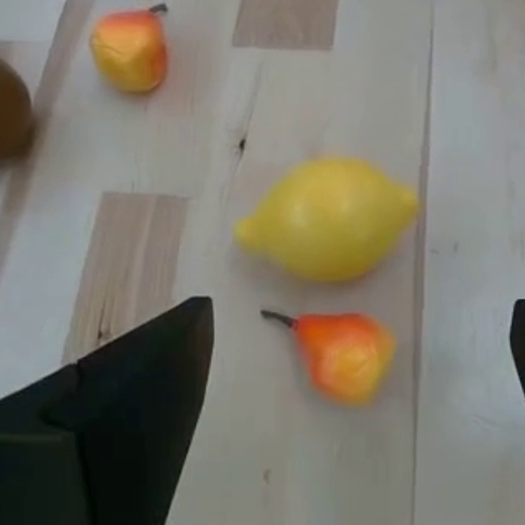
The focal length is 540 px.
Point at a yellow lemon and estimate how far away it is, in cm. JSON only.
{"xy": [333, 216], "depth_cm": 17.6}
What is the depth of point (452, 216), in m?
0.209
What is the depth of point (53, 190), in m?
0.228
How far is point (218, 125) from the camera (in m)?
0.232
